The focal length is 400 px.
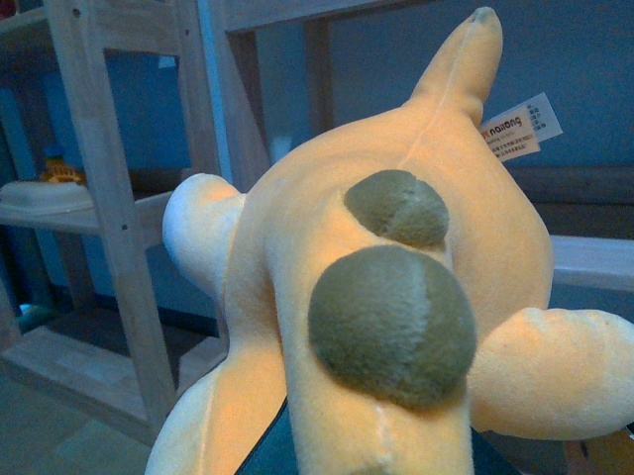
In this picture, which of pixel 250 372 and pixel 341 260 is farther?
pixel 250 372

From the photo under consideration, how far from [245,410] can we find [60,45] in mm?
608

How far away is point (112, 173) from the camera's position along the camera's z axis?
58.3cm

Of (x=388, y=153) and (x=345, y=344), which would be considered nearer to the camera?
(x=345, y=344)

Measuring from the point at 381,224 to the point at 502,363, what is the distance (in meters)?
0.074

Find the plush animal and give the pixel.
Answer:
[396,258]

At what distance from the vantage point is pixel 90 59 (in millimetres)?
534

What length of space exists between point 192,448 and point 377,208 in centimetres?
8.5

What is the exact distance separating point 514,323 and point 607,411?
0.032 metres

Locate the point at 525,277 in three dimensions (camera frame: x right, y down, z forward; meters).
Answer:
(0.068, 0.012, 0.128)

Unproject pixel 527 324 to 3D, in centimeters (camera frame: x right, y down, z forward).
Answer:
(6.4, 2.5, 12.0)

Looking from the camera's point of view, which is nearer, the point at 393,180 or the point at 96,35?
the point at 393,180

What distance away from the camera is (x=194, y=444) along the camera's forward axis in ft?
0.349

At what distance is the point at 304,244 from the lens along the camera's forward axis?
2.88 inches

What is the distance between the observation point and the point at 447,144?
0.137 m

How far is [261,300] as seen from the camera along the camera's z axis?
115mm

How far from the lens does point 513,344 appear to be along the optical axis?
0.380ft

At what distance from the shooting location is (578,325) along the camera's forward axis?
4.68 inches
